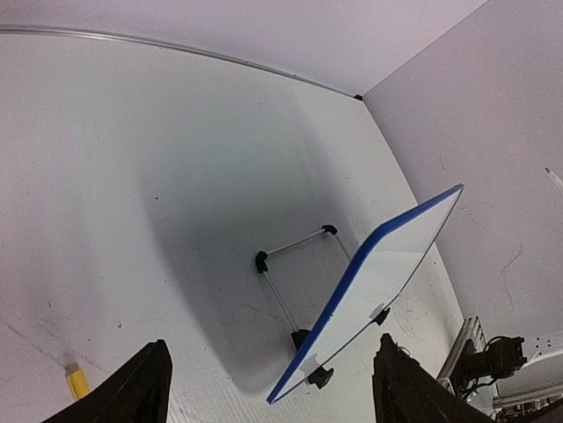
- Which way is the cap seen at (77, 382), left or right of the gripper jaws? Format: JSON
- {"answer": "left"}
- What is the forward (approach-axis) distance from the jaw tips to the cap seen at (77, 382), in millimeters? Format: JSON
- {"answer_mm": 33}
